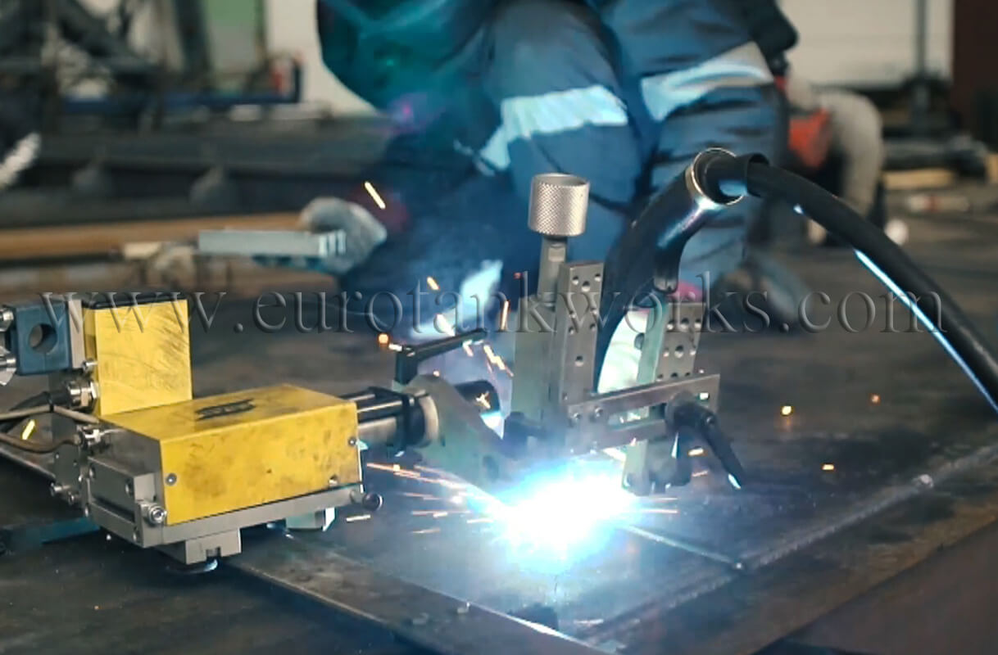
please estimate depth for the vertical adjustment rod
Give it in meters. 1.30 meters.
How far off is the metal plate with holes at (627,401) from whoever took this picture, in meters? Its depth is about 1.35 meters.
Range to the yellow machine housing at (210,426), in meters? Estimated at 1.30 meters.
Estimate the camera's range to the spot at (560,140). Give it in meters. That's 1.96 meters.
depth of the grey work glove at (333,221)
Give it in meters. I'd estimate 2.30 meters.
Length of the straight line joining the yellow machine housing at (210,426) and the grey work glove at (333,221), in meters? I'd say 1.02 meters.
